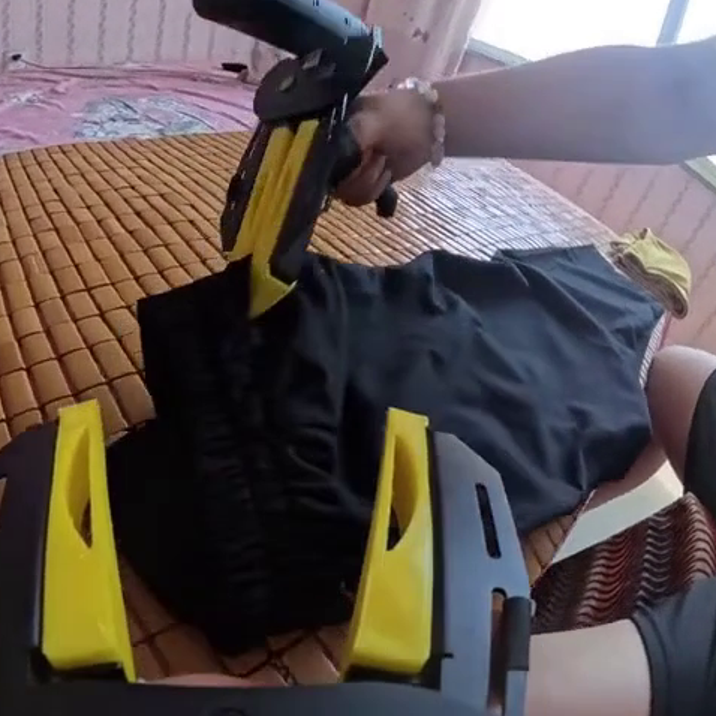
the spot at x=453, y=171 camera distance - 119.6 cm.
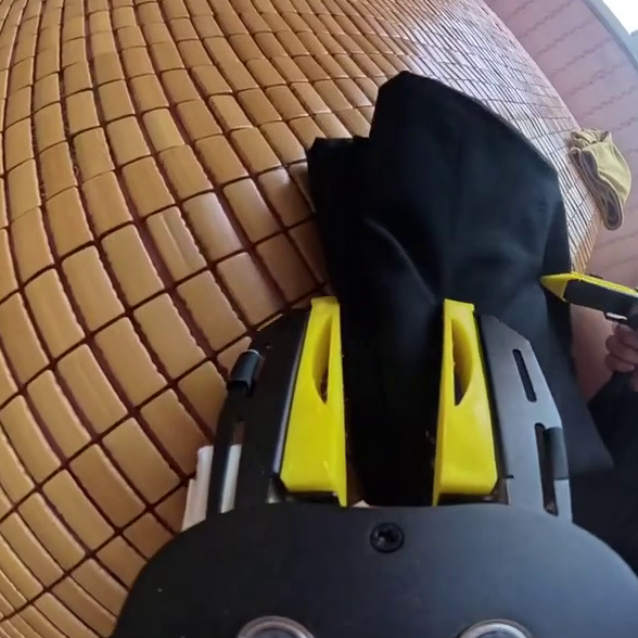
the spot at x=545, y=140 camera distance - 44.5 cm.
